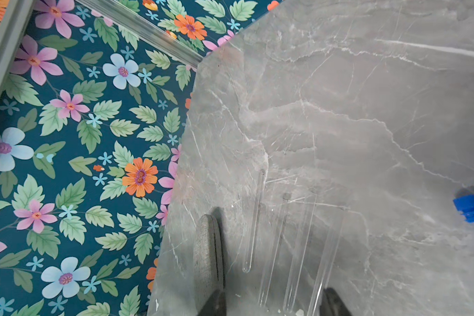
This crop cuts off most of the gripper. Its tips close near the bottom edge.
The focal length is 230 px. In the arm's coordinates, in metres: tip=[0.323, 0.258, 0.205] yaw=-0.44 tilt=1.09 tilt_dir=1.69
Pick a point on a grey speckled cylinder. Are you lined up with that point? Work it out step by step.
Grey speckled cylinder: pixel (207, 254)
Where the gripper would land if it went straight down: (413, 284)
Gap right in the picture ≈ -0.307 m
Gap up in the picture ≈ 0.035 m
Picture right, in the arm's axes = (cos(yaw), sin(yaw)) = (cos(-0.44), sin(-0.44)) = (0.905, -0.426)
Picture up, in the arm's axes = (-sin(yaw), cos(yaw)) = (0.426, 0.905)
Move = gap right × picture right + gap up × picture up = -0.307 × (0.905, -0.426) + 0.035 × (0.426, 0.905) = (-0.263, 0.162) m
Target = tip + move = (0.323, 0.258) + (-0.263, 0.162) = (0.060, 0.420) m
Distance to move = √((-0.263)² + 0.162²) = 0.309 m
Lined up (within 0.02 m)? 0.309 ≥ 0.02, so no
